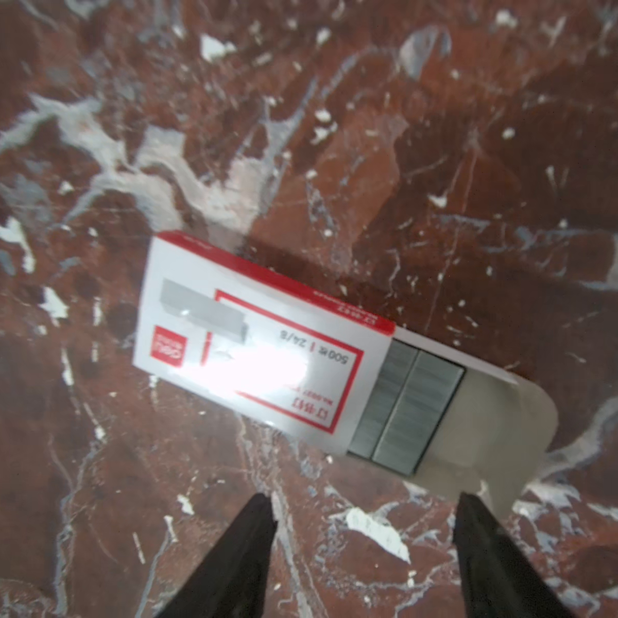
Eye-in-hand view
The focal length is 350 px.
which direction does the staple box at (253,343) need to be dragged to reach the staples at (405,408), right or left?
right
Would the fingertips undershoot the staple box at (253,343) if the gripper advanced 5 cm? True or false?
false
To narrow the gap to the staple box at (253,343), which vertical direction should the gripper move in the picture?
up
